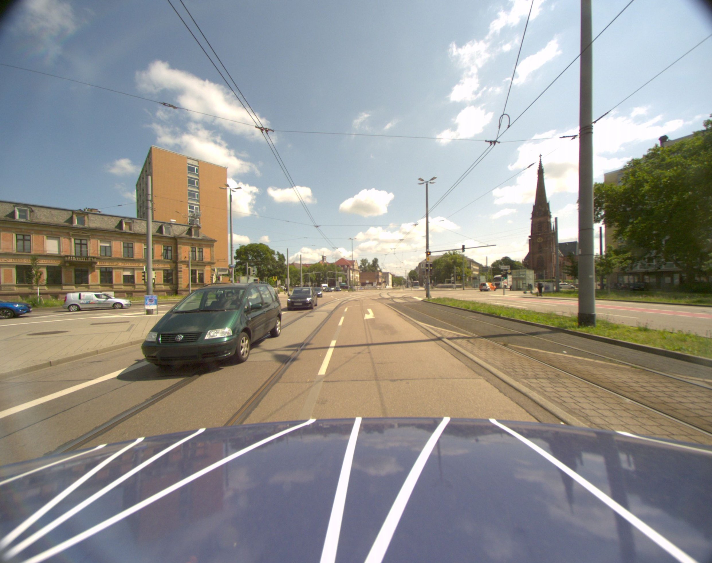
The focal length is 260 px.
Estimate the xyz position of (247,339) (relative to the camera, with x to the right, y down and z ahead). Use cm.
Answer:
(-240, 131, 580)

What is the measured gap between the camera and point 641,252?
36.7 metres

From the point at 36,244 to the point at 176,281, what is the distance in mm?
16647

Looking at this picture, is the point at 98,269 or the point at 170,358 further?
the point at 98,269

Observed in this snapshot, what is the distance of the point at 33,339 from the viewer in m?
8.83

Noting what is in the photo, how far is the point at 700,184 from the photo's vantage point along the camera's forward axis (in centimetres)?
2621

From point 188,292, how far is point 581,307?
54.8 m

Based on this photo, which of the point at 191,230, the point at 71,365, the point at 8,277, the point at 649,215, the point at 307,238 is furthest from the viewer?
the point at 191,230

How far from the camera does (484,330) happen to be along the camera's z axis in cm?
957

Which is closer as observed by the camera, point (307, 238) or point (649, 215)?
point (307, 238)

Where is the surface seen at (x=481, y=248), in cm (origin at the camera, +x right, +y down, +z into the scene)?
(1489, -389, 3065)

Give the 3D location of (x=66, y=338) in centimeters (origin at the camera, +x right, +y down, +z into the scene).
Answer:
(-989, 196, 902)

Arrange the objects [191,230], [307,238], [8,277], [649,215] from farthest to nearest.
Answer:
1. [191,230]
2. [8,277]
3. [649,215]
4. [307,238]

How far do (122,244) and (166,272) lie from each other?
283 inches

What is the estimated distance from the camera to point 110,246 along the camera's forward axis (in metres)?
41.8

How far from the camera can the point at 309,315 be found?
15.9 meters

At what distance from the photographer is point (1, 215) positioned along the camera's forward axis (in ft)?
115

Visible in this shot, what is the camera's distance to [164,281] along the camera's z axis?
152 ft

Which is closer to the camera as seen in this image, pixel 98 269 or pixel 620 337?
pixel 620 337

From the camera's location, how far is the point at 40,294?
29872 millimetres

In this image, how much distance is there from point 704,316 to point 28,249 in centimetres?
6636

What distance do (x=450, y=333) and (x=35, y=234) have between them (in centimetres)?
5516

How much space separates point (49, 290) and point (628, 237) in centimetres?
8092
